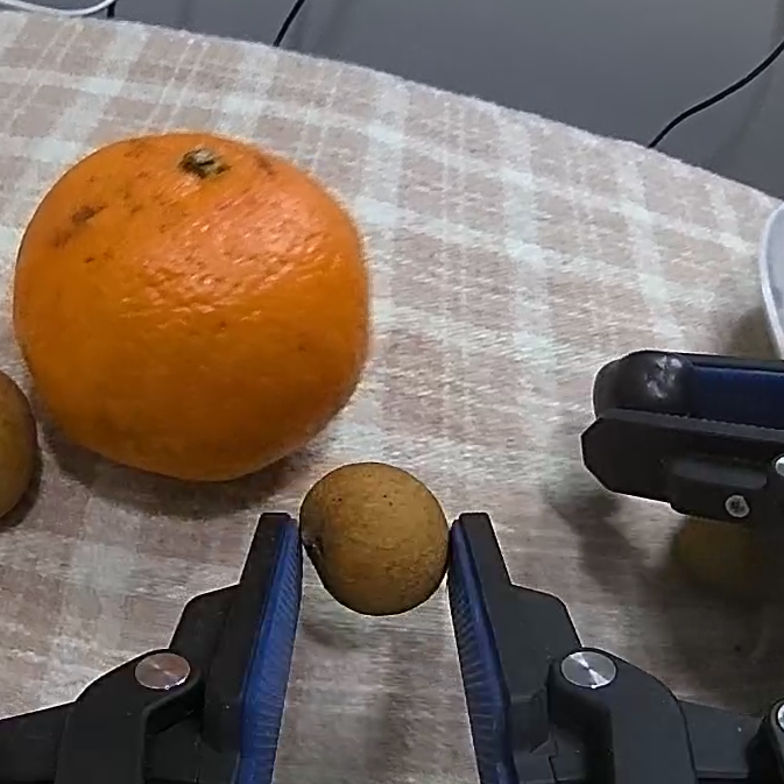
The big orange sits 113 mm from the camera.
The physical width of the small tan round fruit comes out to 23 mm.
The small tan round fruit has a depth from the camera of 111 mm.
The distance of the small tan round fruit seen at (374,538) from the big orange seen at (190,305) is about 48 mm.
